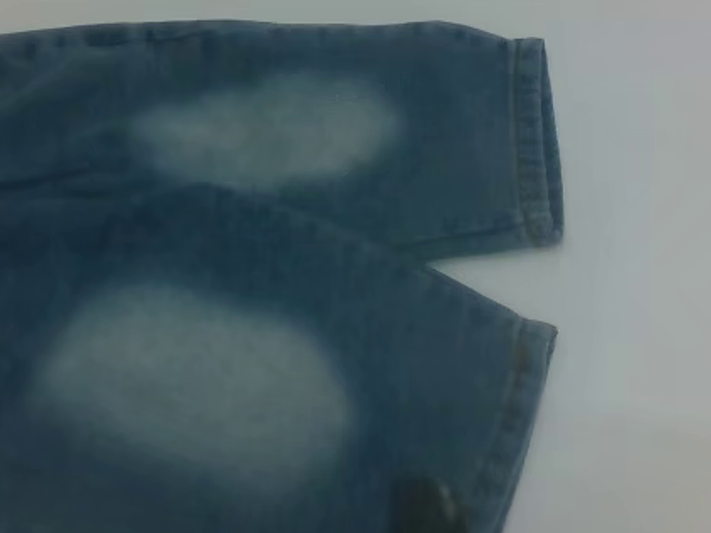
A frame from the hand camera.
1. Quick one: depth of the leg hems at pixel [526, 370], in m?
Approx. 0.51 metres.
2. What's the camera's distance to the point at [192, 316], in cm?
Approx. 54 centimetres.
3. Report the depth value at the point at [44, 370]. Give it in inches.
Approx. 21 inches.
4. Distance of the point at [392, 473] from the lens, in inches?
Approx. 19 inches.
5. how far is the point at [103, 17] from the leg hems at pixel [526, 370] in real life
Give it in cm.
Approx. 41 centimetres.
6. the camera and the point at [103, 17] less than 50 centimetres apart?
No.
